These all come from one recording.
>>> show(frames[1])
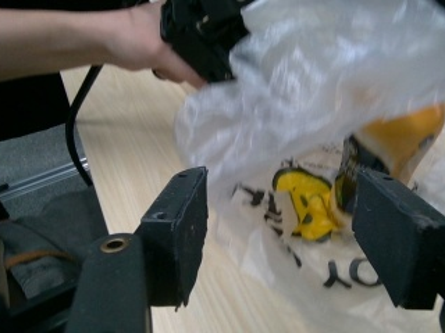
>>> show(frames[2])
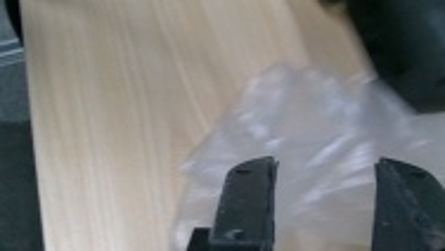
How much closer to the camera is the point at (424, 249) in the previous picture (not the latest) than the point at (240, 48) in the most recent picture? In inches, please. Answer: 9.0in.
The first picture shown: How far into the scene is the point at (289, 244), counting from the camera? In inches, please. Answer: About 9.9in.
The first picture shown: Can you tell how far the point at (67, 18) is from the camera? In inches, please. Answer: About 11.4in.
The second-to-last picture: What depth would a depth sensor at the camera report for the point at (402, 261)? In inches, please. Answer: About 2.7in.
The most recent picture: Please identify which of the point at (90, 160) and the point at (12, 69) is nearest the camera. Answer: The point at (90, 160).
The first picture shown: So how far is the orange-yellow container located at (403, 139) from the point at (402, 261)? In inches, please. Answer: About 4.6in.
